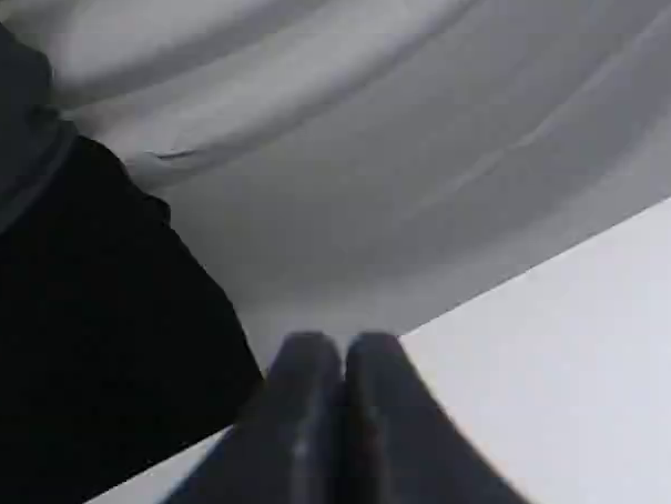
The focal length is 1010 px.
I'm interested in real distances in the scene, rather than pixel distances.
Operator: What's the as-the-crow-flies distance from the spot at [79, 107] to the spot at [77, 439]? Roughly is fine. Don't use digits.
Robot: Two hundred seventy-nine millimetres.
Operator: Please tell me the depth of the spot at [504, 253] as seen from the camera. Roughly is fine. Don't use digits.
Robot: Nine hundred forty-six millimetres.
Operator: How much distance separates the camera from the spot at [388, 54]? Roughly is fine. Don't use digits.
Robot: Eight hundred thirty-eight millimetres.
